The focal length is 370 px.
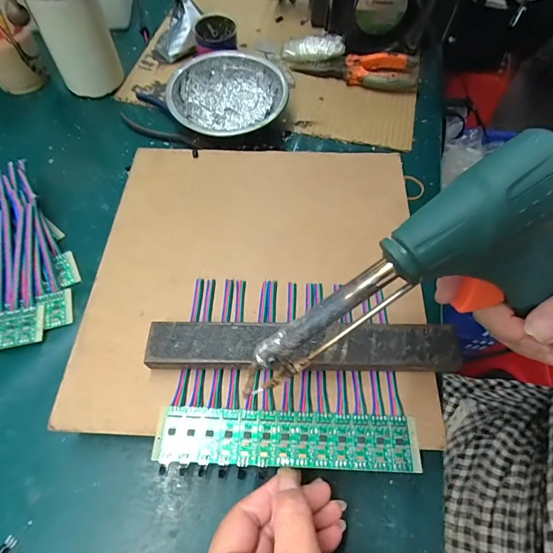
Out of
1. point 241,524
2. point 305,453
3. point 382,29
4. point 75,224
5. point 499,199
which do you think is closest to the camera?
point 499,199

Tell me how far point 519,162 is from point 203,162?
268 mm

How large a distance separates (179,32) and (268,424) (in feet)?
1.51

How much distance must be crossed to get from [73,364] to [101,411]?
4.0 cm

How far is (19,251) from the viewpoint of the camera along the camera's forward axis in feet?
1.06

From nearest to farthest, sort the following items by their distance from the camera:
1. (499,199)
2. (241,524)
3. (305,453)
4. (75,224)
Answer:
(499,199) → (241,524) → (305,453) → (75,224)

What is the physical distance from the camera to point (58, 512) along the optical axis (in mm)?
245

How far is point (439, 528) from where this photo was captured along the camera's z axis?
0.806 ft

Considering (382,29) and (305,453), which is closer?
(305,453)

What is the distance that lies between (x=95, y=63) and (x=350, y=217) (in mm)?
334

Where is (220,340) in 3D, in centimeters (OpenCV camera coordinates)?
(-3.8, 4.3, 25.1)

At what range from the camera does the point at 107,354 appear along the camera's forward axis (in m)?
0.26

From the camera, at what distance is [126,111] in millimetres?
428

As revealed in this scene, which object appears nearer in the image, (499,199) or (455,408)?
(499,199)

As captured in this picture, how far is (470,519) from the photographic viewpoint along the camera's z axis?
10.72 inches

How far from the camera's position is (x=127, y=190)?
13.18 inches

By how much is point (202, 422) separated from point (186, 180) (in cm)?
21.4

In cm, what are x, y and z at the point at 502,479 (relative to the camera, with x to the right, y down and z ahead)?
(17.5, 15.7, 28.7)

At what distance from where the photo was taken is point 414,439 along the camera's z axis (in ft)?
0.78

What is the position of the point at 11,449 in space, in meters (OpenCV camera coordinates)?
(-0.188, 0.122, 0.263)

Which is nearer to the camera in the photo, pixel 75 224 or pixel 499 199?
pixel 499 199

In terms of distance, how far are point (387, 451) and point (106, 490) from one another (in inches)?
7.45

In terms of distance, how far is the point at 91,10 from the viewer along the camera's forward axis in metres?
0.38
